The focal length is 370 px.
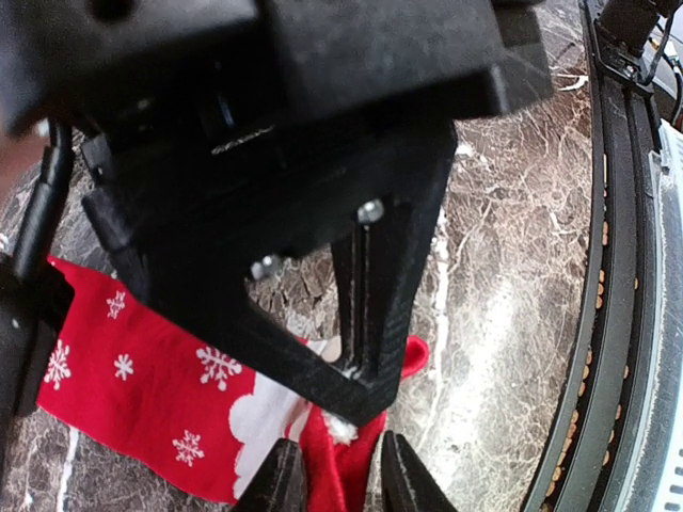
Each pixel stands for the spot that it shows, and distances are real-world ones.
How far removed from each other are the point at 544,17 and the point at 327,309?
15.76 inches

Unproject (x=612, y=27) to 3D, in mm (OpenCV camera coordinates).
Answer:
(306, -253, 264)

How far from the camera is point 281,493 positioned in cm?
6.3

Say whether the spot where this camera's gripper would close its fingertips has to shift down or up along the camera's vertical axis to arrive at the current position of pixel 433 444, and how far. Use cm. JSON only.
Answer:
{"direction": "down", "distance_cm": 2.9}

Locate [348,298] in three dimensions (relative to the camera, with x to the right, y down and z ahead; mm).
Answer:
(4, 10, 89)

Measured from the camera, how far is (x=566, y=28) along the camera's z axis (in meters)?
0.295

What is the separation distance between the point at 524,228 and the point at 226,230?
183 mm

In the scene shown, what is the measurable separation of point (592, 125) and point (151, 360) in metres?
0.334

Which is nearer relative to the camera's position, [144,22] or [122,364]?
[144,22]

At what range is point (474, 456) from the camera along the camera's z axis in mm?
138

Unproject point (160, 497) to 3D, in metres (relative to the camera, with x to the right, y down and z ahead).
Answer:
(-0.078, 0.109, 0.129)

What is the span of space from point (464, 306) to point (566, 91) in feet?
0.726

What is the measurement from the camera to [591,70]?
260mm

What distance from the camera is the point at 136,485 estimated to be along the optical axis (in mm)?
130

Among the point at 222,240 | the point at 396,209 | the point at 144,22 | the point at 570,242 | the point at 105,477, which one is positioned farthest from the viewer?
the point at 570,242

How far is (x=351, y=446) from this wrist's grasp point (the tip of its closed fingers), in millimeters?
5

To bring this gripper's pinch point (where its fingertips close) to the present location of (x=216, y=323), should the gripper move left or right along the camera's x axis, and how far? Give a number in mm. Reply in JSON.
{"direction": "left", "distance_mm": 21}

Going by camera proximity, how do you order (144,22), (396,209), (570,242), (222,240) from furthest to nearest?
(570,242), (396,209), (222,240), (144,22)

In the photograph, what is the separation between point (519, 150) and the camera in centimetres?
21.0

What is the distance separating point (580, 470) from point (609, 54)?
1.242 feet

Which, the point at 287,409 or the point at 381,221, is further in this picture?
the point at 287,409

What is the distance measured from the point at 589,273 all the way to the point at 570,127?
0.121 meters

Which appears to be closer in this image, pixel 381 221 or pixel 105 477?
pixel 381 221

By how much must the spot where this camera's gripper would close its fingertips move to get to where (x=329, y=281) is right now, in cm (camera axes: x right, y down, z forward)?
(-0.4, -4.1, 8.3)

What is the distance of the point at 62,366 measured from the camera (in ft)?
0.480

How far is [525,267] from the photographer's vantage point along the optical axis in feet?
0.578

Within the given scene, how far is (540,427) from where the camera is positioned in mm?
141
